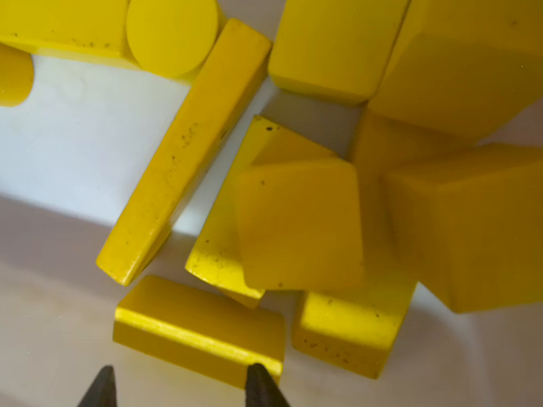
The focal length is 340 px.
Give the depth of the surface at (194, 40) relative to the camera.
[a] 1 inch [b] 4 inches [c] 2 inches
Answer:
[b] 4 inches
Give the depth of the surface at (526, 295) relative to the camera.
[a] 7 inches [b] 4 inches [c] 11 inches
Answer:
[b] 4 inches
Give the depth of the surface at (325, 115) relative to the camera.
[a] 12 inches [b] 8 inches [c] 5 inches [d] 18 inches
Answer:
[c] 5 inches
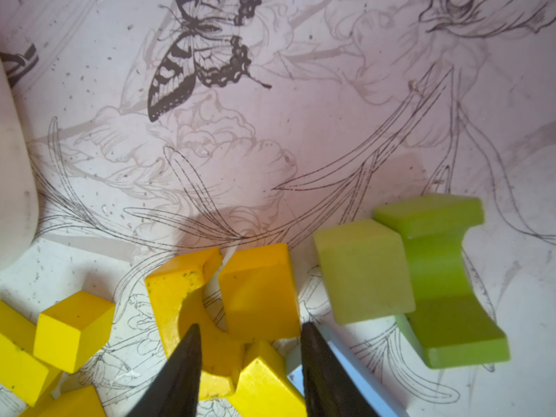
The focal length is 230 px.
Give the depth of the surface at (188, 349) relative to the camera.
[a] 3 inches [b] 6 inches
Answer:
[a] 3 inches
Give the depth of the surface at (425, 261) relative to the camera. No need to be exact.
Answer:
4 inches
Give the depth of the surface at (87, 117) relative to the camera.
[a] 2 inches [b] 1 inch [c] 5 inches [d] 10 inches
Answer:
[c] 5 inches
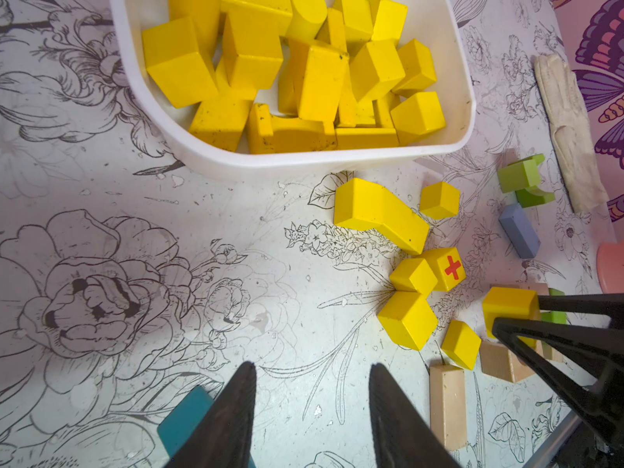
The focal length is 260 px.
Give the depth of the surface at (192, 343) relative to the camera.
[a] 1 inch [b] 3 inches [c] 2 inches [d] 7 inches
Answer:
[d] 7 inches
Give the depth of the surface at (250, 85) relative to the camera.
[a] 2 inches [b] 7 inches [c] 1 inch [d] 4 inches
Answer:
[b] 7 inches
Give the depth of the surface at (608, 333) relative to the camera.
[a] 4 inches [b] 3 inches [c] 6 inches [d] 9 inches
Answer:
[c] 6 inches
